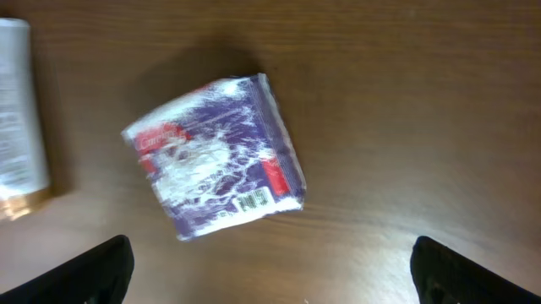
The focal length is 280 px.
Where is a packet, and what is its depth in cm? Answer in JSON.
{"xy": [211, 143], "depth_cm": 22.5}
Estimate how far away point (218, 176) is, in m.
0.230
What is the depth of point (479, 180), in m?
0.257
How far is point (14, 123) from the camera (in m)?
0.296
